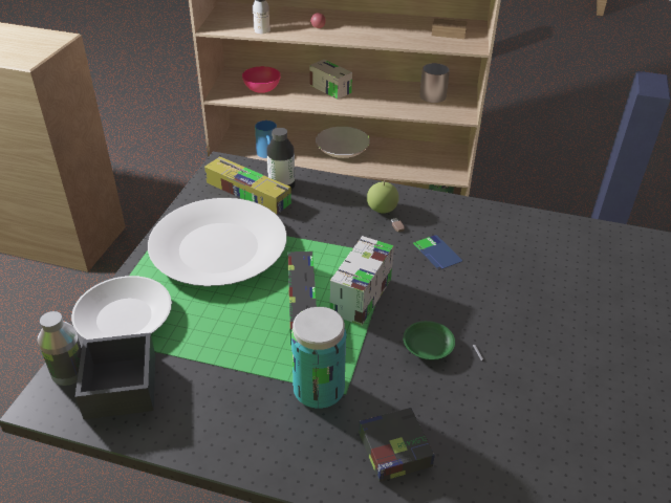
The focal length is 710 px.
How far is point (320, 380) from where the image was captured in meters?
1.00

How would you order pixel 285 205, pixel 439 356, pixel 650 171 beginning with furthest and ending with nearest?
pixel 650 171 > pixel 285 205 > pixel 439 356

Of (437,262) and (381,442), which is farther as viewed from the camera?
(437,262)

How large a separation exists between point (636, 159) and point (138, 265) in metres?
1.47

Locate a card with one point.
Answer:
(437,252)

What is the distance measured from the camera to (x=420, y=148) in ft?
7.86

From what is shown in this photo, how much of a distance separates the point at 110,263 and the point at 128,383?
1269mm

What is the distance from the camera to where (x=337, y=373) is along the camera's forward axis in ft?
3.31

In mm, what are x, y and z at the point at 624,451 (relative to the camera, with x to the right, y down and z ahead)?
(406, 281, 1001)

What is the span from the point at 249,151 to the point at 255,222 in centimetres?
104.6

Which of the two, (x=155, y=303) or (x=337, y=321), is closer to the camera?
(x=337, y=321)

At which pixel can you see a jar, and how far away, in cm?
(319, 356), 96.9 cm

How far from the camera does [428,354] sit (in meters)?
1.13

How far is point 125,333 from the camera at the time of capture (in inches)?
45.38

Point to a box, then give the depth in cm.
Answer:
(247,184), 141.2 cm

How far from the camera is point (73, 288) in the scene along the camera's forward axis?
218.1cm

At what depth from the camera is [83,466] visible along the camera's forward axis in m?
1.71

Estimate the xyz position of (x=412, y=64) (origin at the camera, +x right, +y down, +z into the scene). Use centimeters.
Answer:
(24.5, -59.4, 225.8)

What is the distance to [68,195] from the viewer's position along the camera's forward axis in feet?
6.74

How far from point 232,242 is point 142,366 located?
12.52 inches
